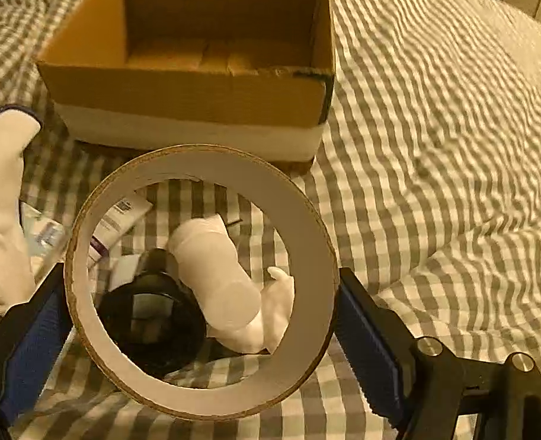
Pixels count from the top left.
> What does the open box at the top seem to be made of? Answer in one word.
Cardboard
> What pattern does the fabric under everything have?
Checked, like gingham
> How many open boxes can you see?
There is one open box.
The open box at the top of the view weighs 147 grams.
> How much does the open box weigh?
The open box weighs 147 grams.
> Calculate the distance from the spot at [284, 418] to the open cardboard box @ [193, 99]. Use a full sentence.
In the real scene, the spot at [284, 418] and the open cardboard box @ [193, 99] are separated by 201 mm, point to point.
